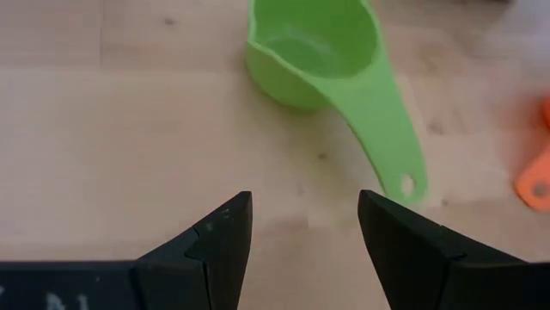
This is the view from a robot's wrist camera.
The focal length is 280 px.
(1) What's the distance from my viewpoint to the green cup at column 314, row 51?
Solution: Approx. 0.176 m
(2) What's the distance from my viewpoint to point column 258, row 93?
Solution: Approx. 0.159 m
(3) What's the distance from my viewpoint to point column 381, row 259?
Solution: Approx. 0.086 m
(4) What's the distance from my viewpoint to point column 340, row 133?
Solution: Approx. 0.168 m
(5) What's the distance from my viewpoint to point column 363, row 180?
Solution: Approx. 0.163 m
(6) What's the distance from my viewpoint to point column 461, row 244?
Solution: Approx. 0.064 m
